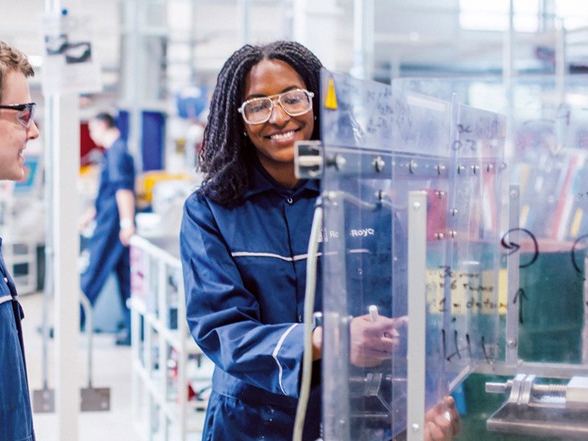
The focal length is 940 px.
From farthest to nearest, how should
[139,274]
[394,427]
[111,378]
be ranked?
[111,378] > [139,274] > [394,427]

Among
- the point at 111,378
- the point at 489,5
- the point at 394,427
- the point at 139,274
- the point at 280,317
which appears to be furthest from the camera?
the point at 489,5

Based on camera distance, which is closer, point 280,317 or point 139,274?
point 280,317

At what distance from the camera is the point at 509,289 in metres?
1.88

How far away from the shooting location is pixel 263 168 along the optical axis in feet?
6.74

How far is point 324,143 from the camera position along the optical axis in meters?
1.38

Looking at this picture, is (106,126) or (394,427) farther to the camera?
(106,126)

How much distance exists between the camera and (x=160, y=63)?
12.4 metres

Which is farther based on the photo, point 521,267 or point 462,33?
point 462,33

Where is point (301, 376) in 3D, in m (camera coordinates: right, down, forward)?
(0.01, 0.28, 1.66)

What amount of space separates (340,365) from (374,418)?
0.19m

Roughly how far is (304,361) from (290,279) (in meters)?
0.40

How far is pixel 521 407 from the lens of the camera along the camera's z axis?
5.86 ft

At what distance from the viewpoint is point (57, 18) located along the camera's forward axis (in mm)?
3332

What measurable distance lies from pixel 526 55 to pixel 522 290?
12.6 m

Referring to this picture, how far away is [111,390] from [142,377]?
1123 mm

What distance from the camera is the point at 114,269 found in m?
7.15

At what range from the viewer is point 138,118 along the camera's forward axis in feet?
38.6

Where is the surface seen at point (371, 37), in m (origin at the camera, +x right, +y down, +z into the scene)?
(0.66, -1.55, 7.97)

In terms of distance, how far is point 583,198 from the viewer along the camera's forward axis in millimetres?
1846

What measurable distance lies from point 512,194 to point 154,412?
317 cm

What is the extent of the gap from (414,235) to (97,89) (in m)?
2.15

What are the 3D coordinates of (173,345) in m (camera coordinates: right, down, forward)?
(-0.51, 0.53, 3.96)
